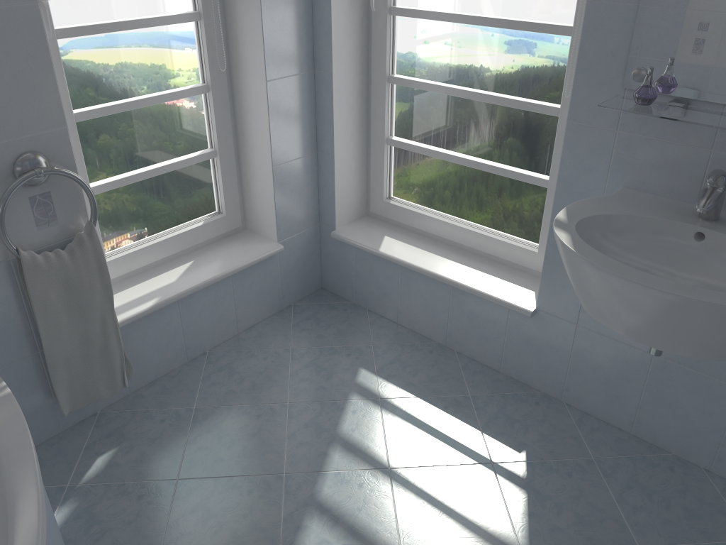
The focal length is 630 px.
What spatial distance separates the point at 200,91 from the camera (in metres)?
2.35

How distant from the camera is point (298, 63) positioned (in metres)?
2.41

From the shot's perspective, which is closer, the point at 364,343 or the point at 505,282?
the point at 505,282

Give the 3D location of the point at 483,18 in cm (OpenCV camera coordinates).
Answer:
(41, -87, 215)

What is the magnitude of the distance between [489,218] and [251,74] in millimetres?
1061

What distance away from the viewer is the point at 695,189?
5.62 feet

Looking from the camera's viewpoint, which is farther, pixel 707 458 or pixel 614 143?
pixel 707 458

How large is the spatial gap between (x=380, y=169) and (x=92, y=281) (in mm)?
1279

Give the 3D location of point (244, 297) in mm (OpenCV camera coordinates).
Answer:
(-489, 104, 2606)

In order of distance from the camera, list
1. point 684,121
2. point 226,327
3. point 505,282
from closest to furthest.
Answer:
1. point 684,121
2. point 505,282
3. point 226,327

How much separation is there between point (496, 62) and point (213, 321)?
4.75ft

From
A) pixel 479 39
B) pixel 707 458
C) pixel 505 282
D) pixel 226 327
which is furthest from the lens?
pixel 226 327

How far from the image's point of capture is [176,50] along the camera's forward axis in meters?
2.23

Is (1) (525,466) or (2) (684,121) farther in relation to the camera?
(1) (525,466)

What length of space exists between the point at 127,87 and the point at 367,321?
1.32 m

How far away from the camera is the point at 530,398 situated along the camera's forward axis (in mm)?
2300

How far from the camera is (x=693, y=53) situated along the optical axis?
159 centimetres

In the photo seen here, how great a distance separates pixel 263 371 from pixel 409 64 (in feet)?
4.31

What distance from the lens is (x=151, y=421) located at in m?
2.19

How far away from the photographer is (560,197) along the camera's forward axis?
6.53ft

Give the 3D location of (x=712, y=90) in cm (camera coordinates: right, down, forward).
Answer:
(89, -46, 159)

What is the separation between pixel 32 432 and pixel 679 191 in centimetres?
212

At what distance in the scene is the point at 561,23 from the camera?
78.4 inches
